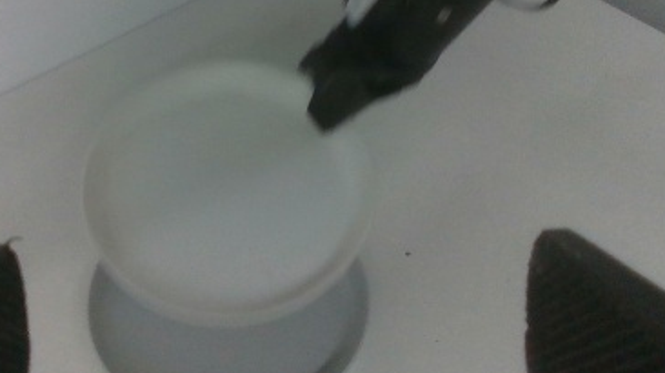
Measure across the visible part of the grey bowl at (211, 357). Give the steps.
Physical size ~ 17.3 cm
Edges: (95, 344), (362, 337)
Size in pixels = sqrt((362 - 95)**2 + (344 - 337)**2) = 267 px
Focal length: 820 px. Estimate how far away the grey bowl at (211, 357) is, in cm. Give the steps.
Depth = focal length * physical size / size in pixels = 820 * 17.3 / 267 = 53.1 cm
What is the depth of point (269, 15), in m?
0.793
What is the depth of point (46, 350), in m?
0.542
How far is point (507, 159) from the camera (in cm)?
65.3
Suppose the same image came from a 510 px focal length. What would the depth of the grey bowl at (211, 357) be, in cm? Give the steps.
Depth = focal length * physical size / size in pixels = 510 * 17.3 / 267 = 33.0 cm
